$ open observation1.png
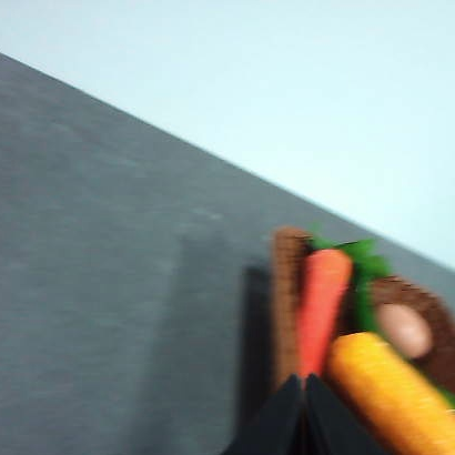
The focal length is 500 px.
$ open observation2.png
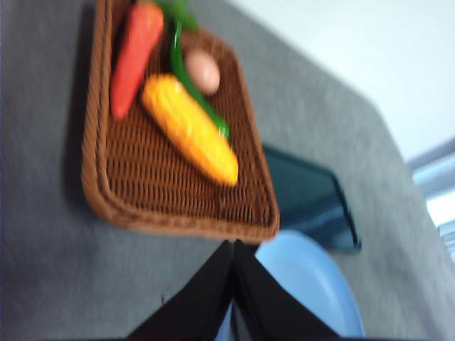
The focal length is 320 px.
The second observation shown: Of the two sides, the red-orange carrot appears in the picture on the left.
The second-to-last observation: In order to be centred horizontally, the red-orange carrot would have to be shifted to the left.
